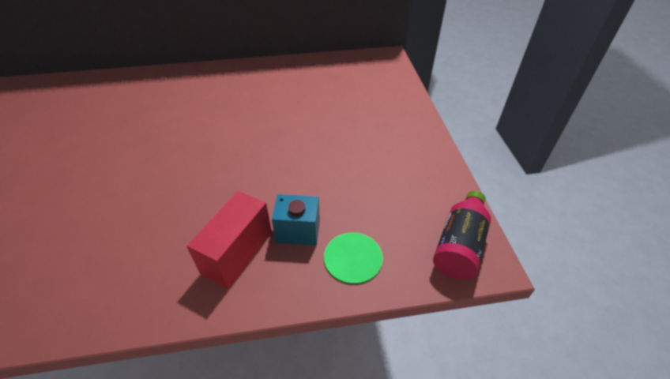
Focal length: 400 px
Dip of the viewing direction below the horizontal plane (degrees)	48
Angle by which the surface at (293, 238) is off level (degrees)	90
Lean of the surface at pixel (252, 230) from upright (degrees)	0
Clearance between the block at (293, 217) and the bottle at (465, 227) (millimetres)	175
